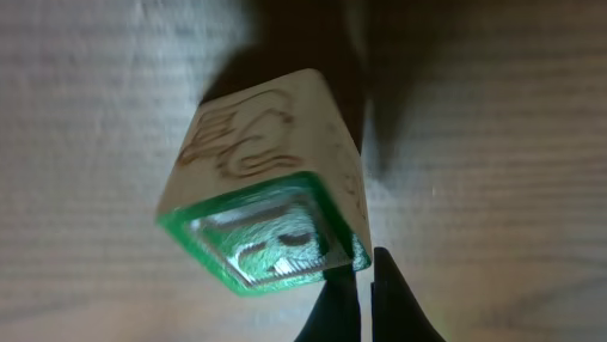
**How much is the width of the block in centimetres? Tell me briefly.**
4.3cm or so.

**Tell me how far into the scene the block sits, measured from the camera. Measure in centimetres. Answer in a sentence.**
It's roughly 6.8cm from the lens.

